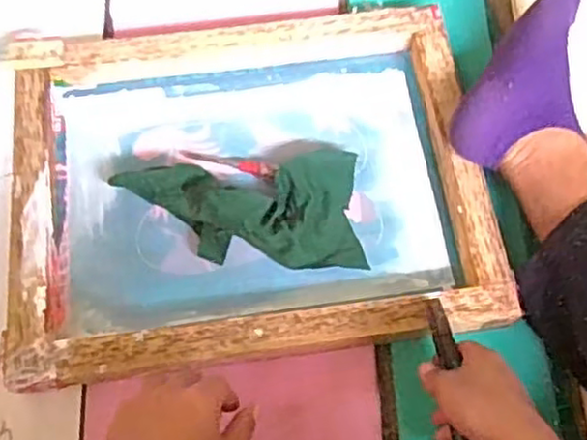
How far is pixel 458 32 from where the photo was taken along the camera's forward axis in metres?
0.807

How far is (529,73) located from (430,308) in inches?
9.73

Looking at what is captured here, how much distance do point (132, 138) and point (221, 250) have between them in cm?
16.1

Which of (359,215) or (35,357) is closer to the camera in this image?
(35,357)

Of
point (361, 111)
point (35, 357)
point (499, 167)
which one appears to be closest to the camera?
point (35, 357)

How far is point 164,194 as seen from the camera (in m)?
0.716

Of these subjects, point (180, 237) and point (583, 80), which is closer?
point (180, 237)

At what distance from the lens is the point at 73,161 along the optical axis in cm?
74.4

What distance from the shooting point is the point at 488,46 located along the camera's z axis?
2.626 feet

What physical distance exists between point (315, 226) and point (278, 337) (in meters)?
0.124

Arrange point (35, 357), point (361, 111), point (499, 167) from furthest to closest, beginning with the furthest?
point (361, 111)
point (499, 167)
point (35, 357)

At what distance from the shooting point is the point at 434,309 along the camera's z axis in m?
0.628

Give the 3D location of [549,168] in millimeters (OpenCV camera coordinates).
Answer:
(237, -47, 659)

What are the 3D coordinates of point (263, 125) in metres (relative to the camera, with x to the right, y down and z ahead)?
(-0.033, -0.102, 0.768)

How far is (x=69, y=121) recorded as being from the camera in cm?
75.9

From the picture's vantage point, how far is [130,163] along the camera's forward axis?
0.737m

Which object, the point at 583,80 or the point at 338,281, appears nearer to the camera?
the point at 338,281

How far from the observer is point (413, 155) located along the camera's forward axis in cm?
75.6

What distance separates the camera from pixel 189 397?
532mm

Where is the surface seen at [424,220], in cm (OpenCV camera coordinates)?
(13.5, 0.1, 73.2)

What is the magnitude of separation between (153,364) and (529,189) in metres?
0.384

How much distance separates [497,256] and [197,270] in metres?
0.293

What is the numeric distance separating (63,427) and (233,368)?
16.6cm
